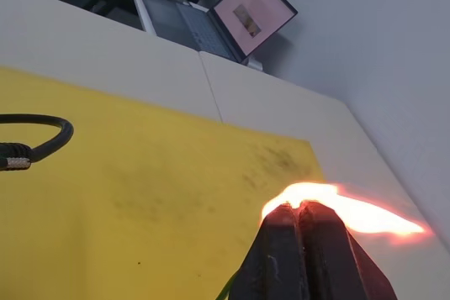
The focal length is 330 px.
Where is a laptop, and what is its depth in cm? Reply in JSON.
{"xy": [253, 11], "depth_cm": 103.1}
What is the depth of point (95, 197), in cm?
27.0
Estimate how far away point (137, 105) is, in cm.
37.8
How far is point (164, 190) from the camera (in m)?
0.316
